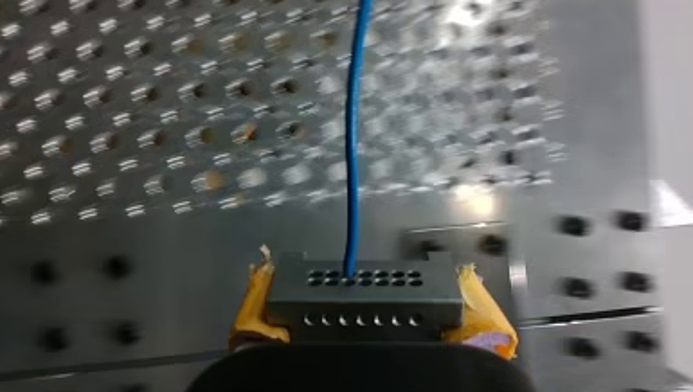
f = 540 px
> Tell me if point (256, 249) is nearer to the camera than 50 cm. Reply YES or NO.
YES.
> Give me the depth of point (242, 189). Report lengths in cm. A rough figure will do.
24 cm.
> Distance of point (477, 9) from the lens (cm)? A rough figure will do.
25 cm.
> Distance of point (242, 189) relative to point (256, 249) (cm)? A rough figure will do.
3 cm.
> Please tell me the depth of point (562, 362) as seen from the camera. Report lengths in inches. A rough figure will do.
10 in.
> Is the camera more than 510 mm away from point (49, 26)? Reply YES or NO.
NO.
